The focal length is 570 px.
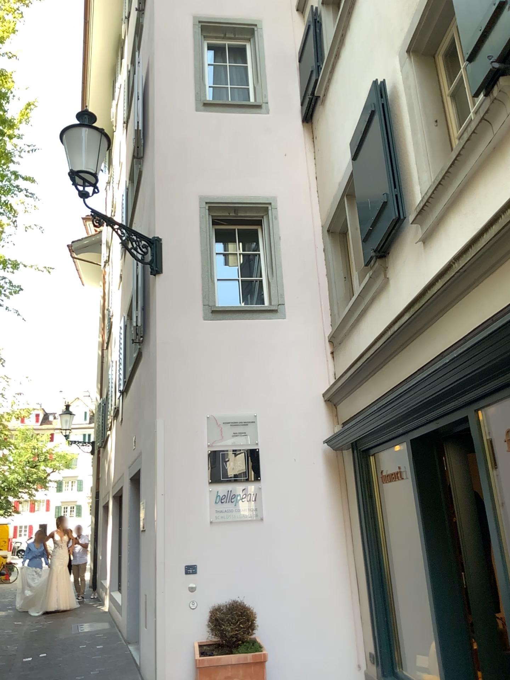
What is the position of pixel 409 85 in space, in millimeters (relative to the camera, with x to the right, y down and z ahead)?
(1040, -1720, 3848)

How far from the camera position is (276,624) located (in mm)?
4629

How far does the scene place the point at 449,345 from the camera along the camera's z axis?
9.53 ft

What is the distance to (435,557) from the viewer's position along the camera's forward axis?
382 cm

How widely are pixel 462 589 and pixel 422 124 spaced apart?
3.07 metres

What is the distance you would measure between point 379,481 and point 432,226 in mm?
2268

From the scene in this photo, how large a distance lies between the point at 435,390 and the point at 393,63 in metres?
2.42

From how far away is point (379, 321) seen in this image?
423 cm

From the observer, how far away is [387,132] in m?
4.02

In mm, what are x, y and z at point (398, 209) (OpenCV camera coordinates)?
(945, -851, 3758)

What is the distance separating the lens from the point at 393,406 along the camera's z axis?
354 cm

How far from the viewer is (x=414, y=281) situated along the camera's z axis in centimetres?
362

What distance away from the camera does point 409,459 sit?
410cm

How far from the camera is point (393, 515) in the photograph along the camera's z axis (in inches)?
181

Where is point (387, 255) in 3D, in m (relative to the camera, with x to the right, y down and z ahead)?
(0.96, -0.60, 4.11)
